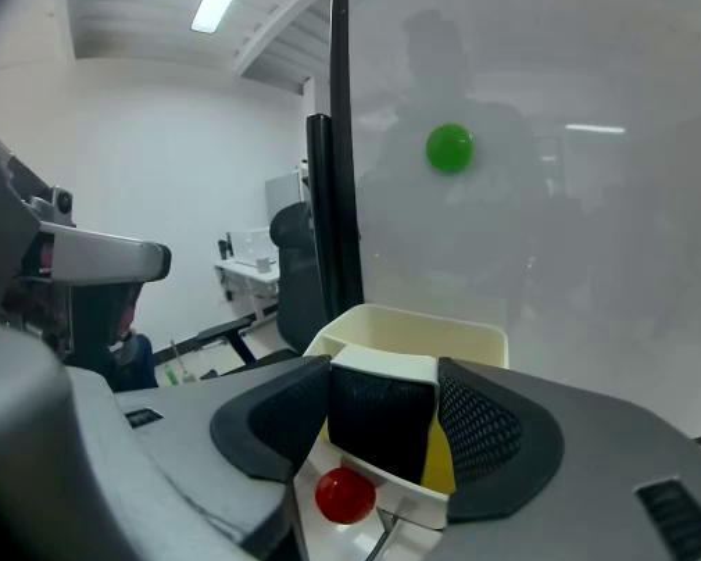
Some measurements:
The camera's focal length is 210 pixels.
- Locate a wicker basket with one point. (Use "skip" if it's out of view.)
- skip
